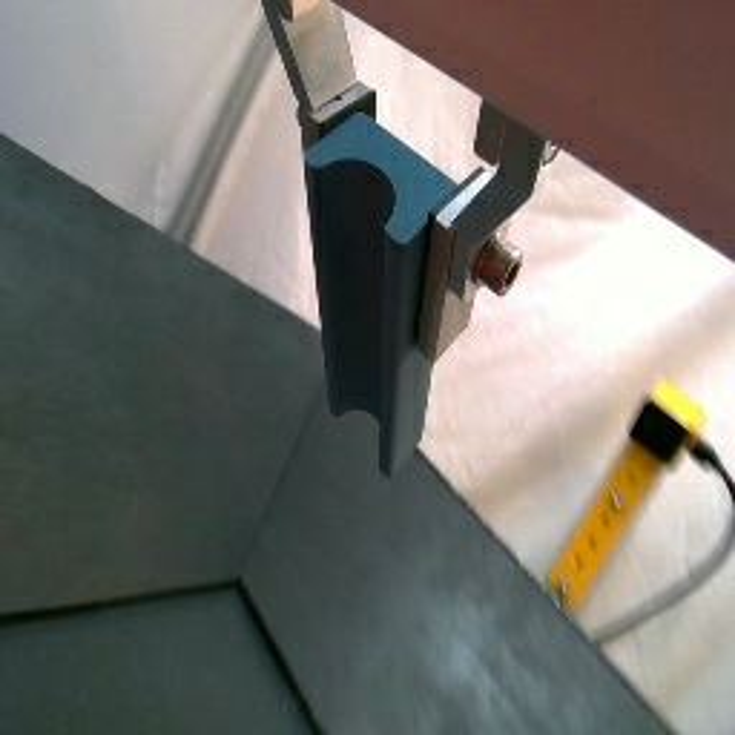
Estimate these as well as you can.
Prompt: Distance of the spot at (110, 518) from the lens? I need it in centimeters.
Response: 29.5 cm

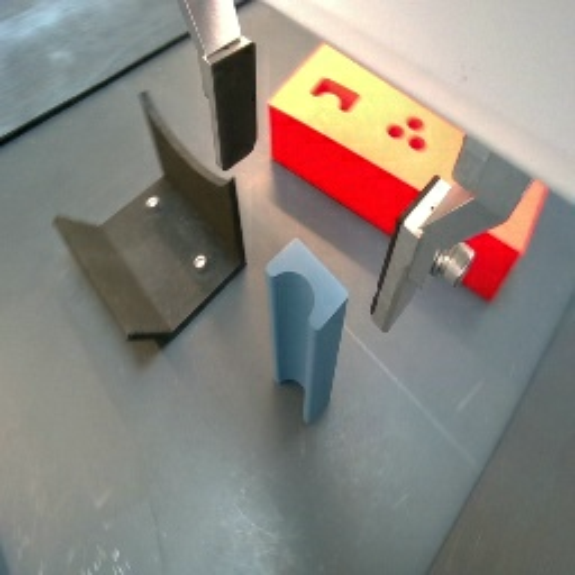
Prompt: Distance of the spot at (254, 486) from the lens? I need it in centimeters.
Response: 22.8 cm

